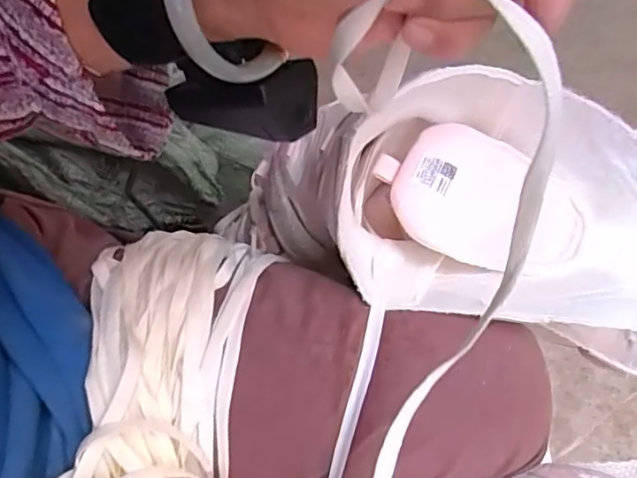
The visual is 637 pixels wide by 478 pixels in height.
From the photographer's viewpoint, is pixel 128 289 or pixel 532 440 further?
pixel 128 289

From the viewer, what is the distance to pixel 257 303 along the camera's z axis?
13.16 inches

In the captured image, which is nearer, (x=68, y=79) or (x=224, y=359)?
(x=68, y=79)

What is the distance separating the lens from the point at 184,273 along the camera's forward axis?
1.134 ft

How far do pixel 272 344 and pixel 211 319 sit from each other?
0.041 m

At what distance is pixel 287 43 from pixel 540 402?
0.226m

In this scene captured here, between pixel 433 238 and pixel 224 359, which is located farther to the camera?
pixel 433 238

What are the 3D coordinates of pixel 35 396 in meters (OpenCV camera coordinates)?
(-0.144, 0.080, 0.314)

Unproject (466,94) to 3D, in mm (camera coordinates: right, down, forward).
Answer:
(89, -87, 350)

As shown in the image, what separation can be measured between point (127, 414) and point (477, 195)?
23.5 centimetres

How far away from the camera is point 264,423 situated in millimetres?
318

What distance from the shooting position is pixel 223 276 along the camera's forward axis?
1.165 ft

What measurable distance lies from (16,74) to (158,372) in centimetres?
15.9

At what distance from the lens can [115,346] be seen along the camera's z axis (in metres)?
0.325

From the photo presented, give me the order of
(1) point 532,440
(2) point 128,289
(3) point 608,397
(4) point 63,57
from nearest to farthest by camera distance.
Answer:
(4) point 63,57 < (1) point 532,440 < (2) point 128,289 < (3) point 608,397

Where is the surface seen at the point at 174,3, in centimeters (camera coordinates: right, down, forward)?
(-4.4, -7.2, 18.7)

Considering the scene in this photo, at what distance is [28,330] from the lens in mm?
325

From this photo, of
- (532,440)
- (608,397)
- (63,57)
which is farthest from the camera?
(608,397)

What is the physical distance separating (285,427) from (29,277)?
6.43 inches

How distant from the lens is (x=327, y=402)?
0.313 m

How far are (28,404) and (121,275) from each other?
0.081 metres

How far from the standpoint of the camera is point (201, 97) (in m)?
0.257

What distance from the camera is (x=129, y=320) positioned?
1.074ft
